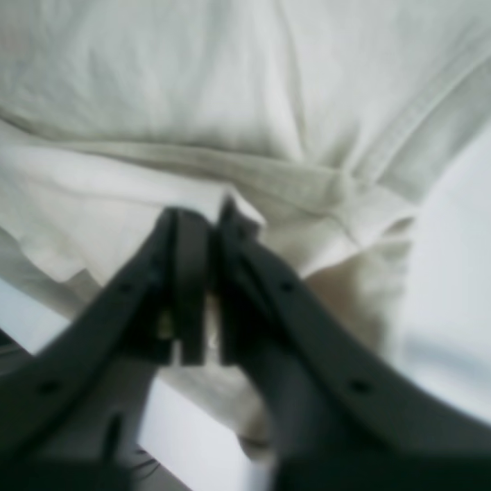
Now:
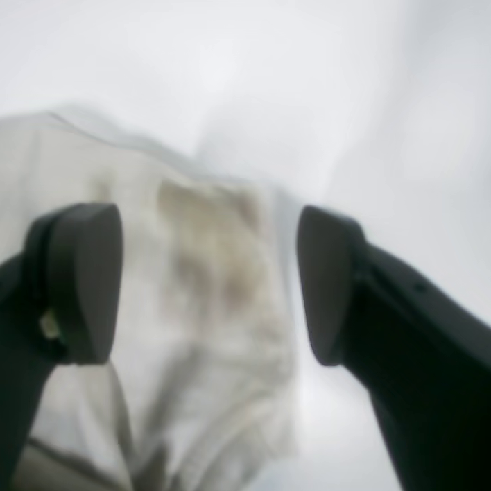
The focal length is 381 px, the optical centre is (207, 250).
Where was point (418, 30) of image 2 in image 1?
out of view
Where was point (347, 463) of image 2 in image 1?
out of view
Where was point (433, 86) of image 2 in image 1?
out of view
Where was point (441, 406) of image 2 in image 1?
on the gripper
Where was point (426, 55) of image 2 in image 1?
out of view
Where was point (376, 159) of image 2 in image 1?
out of view
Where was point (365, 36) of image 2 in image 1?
out of view
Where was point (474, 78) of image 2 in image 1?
out of view
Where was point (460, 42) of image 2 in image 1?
out of view
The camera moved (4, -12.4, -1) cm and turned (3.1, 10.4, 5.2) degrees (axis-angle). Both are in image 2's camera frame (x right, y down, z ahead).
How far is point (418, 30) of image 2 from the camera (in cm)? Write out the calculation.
Match in image 1: out of view, so can't triangulate
Depth by eye ~ 15.3 cm
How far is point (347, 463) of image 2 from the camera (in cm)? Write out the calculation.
Match in image 1: out of view, so can't triangulate
Depth by eye ~ 16.1 cm
